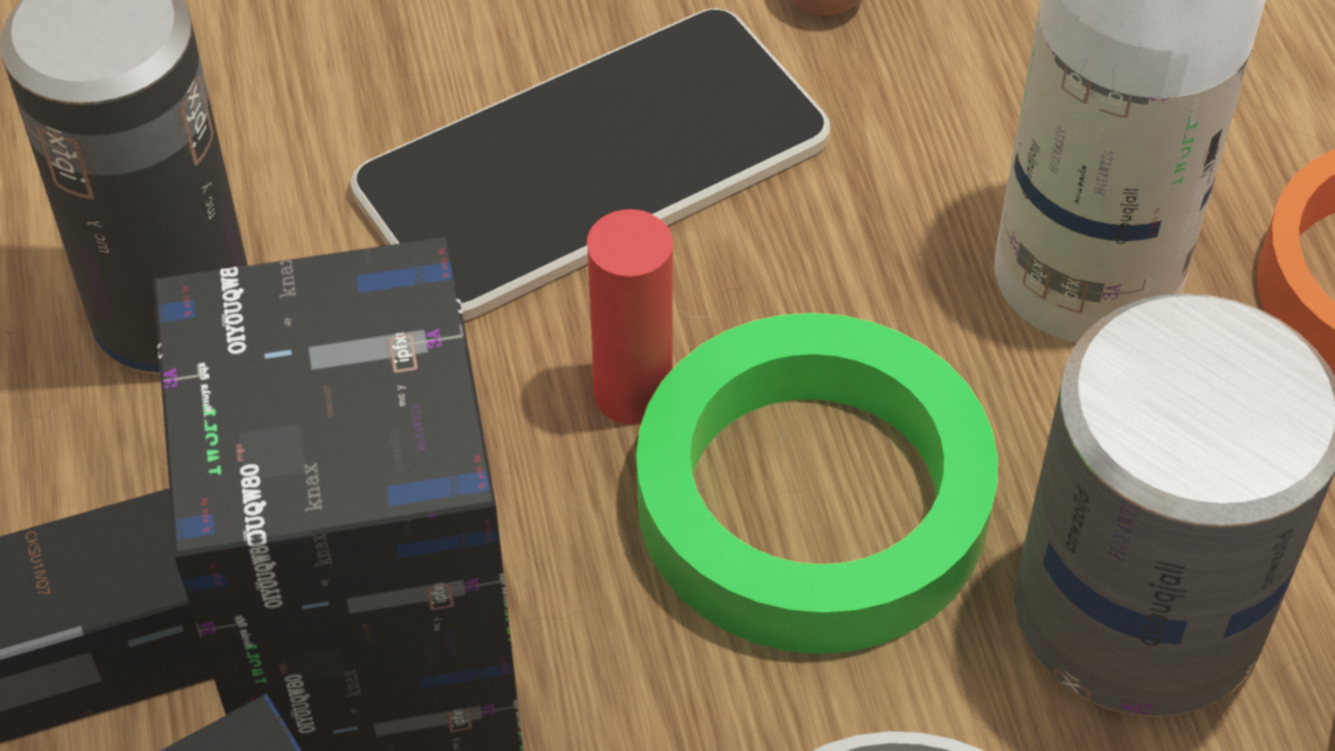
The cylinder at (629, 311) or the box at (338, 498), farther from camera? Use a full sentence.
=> Of the cylinder at (629, 311) and the box at (338, 498), the one with the larger depth is the cylinder.
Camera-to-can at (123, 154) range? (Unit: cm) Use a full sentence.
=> The can at (123, 154) has a depth from the camera of 65.9 cm.
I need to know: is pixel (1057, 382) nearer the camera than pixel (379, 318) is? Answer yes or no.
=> No
